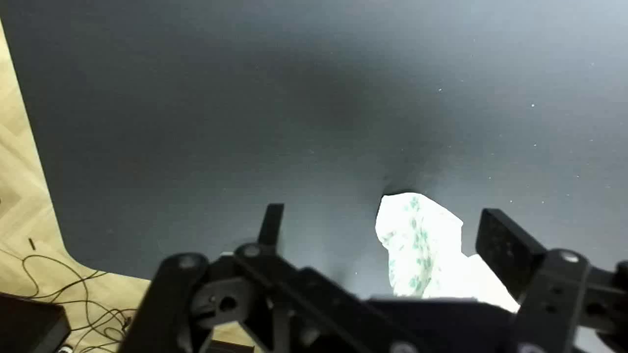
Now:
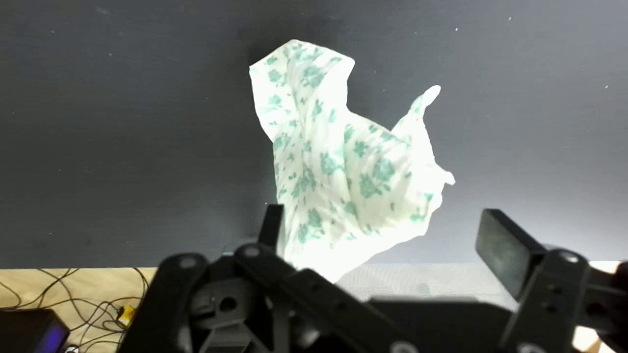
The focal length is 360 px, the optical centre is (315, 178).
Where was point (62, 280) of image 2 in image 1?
[85, 281]
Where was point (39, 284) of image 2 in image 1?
[62, 280]
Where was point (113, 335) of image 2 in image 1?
[111, 345]
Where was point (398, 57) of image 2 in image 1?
[472, 208]
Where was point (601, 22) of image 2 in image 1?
[595, 214]
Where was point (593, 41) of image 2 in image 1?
[590, 223]
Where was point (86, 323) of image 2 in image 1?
[89, 326]
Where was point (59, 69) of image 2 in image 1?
[268, 173]
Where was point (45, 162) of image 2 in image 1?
[225, 219]
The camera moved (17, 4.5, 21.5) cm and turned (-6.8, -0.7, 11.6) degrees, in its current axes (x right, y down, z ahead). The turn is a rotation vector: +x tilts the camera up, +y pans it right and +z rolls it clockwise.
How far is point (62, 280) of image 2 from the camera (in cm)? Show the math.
In image 1: (85, 281)
Lens distortion: small
Corrected for the turn = (85, 281) rotated by (6.8, 0.7, -11.6) degrees = (119, 277)
Disparity in x = 119 - 62 = 57 px
Pixels from centre = 119 - 315 = -196 px
Depth = (focal length * move right - pixels from centre * move ahead) / disparity = (360 * 17 - (-196) * 21.5) / 57 = (6120 - (-4214)) / 57 = 10334 / 57 = 181.3 cm
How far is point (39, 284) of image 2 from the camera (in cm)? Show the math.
In image 1: (62, 280)
Lens distortion: small
Corrected for the turn = (62, 280) rotated by (6.8, 0.7, -11.6) degrees = (97, 281)
Disparity in x = 97 - 39 = 58 px
Pixels from centre = 97 - 315 = -218 px
Depth = (focal length * move right - pixels from centre * move ahead) / disparity = (360 * 17 - (-218) * 21.5) / 58 = (6120 - (-4687)) / 58 = 10807 / 58 = 186.3 cm
